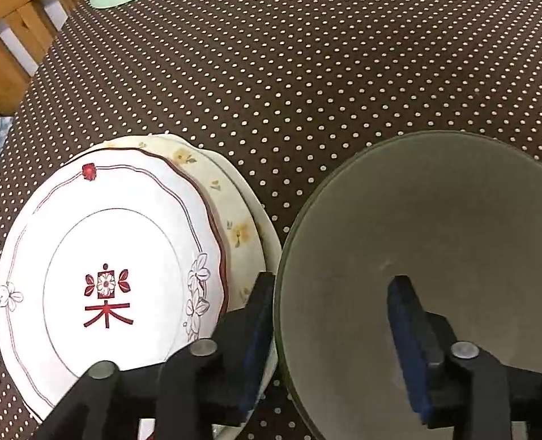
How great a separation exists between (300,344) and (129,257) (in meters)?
0.142

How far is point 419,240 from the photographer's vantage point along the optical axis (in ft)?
0.393

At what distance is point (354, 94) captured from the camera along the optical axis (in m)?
0.246

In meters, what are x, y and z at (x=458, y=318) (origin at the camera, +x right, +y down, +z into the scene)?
(0.070, 0.040, 0.117)

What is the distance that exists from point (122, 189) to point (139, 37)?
0.230 m

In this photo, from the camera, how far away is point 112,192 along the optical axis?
0.200 meters

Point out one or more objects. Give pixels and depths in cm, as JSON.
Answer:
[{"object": "bowl", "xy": [446, 250], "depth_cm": 11.9}]

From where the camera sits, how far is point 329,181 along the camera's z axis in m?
0.105

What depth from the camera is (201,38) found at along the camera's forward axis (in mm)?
304

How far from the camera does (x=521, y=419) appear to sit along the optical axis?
5.6cm

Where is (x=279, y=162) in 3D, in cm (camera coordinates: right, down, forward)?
(0.5, -3.9, 23.4)

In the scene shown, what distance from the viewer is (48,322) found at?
0.622ft

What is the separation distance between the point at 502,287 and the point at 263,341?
93 mm

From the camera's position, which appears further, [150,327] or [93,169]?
[93,169]

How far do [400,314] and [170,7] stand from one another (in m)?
0.406

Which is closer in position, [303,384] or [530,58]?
[303,384]

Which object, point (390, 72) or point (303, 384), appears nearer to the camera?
point (303, 384)

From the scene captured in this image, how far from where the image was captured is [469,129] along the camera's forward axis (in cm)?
21.8
